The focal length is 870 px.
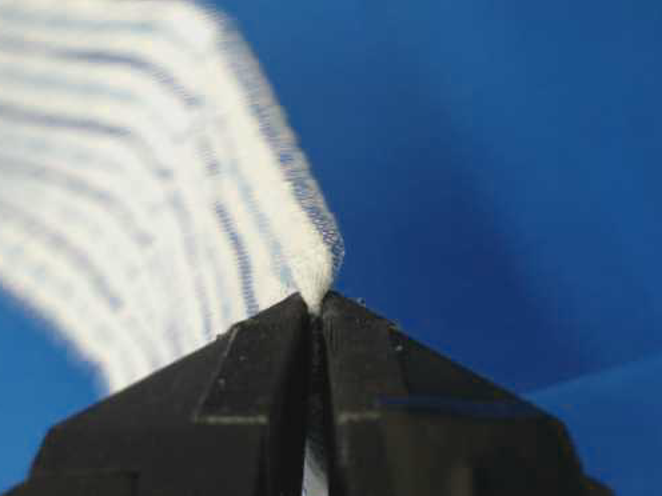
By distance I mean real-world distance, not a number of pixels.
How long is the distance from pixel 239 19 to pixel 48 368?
183 mm

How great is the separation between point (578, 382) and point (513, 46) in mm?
156

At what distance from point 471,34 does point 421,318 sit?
0.14 metres

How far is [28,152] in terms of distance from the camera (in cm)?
35.1

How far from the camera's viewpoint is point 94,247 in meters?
0.33

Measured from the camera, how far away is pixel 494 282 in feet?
1.07

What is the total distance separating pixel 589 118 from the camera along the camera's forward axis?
0.36 metres

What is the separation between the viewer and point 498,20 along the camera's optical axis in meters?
0.39

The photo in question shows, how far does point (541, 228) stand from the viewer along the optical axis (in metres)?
0.34

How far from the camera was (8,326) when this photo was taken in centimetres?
32.9

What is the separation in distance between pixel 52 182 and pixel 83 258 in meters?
0.04

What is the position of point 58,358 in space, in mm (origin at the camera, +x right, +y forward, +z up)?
(-102, 321, -41)

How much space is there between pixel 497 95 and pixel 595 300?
0.10m

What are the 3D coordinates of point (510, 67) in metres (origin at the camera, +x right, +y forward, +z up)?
(0.077, 0.377, 0.077)

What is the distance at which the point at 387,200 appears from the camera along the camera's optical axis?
348mm

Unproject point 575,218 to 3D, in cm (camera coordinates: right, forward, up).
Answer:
(9.4, 33.7, 1.2)

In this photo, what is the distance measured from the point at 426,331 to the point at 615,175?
10.1 cm

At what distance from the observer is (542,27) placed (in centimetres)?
38.6
